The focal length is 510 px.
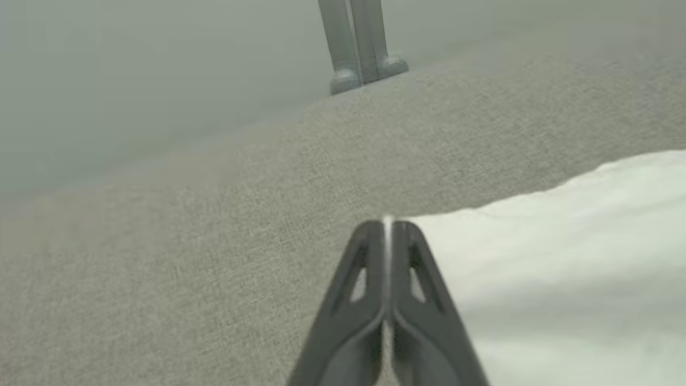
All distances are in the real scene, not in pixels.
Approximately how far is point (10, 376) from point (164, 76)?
448mm

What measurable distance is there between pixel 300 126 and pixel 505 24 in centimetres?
48.4

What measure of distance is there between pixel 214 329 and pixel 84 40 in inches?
18.28

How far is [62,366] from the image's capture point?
0.730 ft

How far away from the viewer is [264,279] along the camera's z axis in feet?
0.775

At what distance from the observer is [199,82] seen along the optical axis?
62.7cm

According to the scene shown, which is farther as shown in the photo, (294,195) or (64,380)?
(294,195)

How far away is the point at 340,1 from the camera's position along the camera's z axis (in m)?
0.624

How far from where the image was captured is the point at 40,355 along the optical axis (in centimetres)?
23.1

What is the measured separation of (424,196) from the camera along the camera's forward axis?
25.8 centimetres

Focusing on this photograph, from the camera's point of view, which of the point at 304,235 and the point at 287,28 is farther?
the point at 287,28

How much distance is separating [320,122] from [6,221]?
0.212 m

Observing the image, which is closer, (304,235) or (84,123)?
(304,235)

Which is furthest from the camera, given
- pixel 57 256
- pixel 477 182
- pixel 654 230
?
pixel 57 256

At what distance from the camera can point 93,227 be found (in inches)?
11.74

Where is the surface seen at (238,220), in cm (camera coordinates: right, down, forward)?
(-5.5, 1.5, 27.2)

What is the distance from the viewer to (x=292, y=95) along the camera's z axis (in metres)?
0.675

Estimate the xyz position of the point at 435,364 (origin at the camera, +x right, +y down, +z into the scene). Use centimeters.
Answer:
(1.3, 2.5, 7.1)

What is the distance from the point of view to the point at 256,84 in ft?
2.137

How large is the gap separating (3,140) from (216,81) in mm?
251

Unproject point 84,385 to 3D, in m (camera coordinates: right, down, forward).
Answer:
(-0.109, 0.081, 0.213)

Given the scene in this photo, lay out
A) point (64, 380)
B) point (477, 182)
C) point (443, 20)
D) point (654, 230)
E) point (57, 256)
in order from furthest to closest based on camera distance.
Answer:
1. point (443, 20)
2. point (57, 256)
3. point (477, 182)
4. point (64, 380)
5. point (654, 230)

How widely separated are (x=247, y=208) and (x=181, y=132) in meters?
0.415
